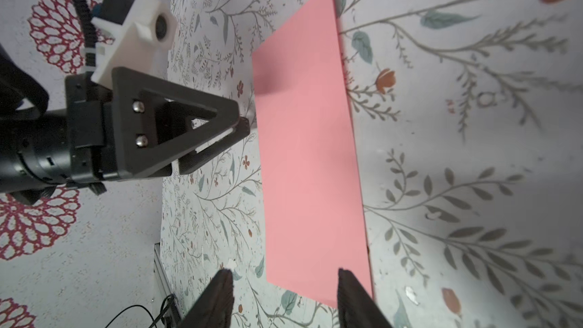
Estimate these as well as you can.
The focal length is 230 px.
The longest measurement of the pink paper is around 8.1 inches.
The pink paper lies at roughly 6.8 inches from the camera.
